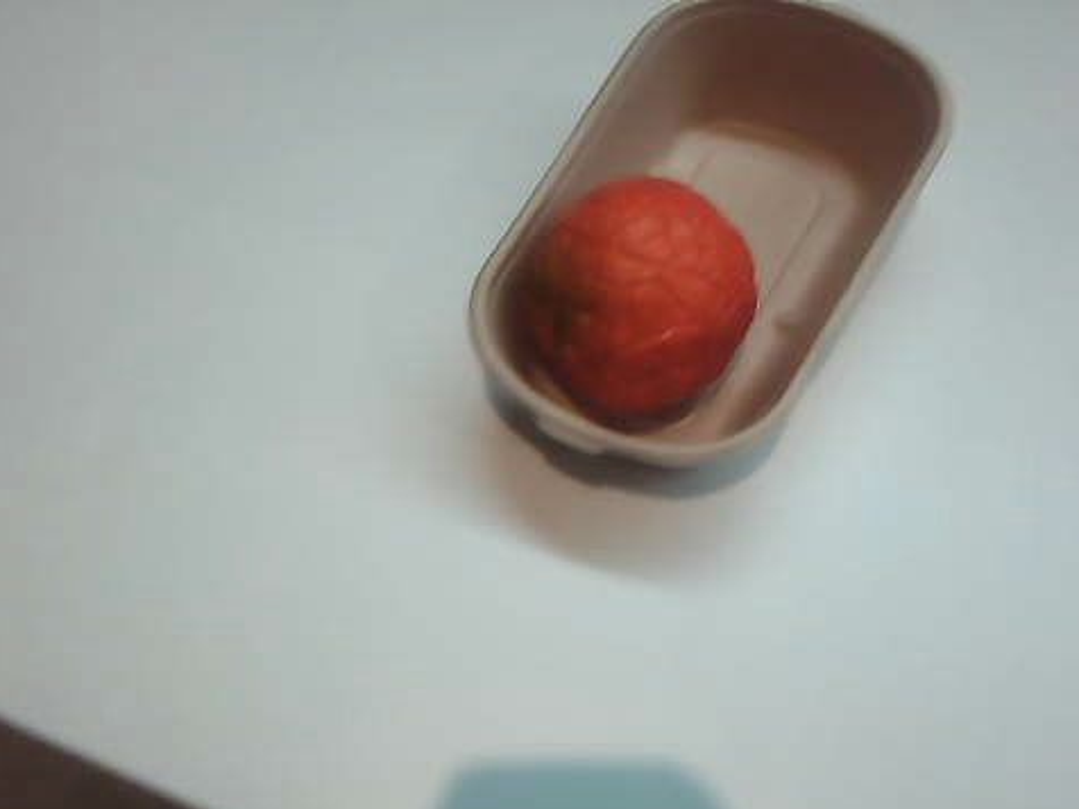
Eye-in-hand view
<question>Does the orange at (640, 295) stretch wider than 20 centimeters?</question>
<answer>No</answer>
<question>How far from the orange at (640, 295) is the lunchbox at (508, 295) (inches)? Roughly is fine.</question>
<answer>The distance is about 2 inches.</answer>
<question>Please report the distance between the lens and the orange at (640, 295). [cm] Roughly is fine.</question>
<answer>I'd say 31 centimeters.</answer>
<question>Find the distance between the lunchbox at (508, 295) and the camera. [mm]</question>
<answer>I'd estimate 345 millimeters.</answer>
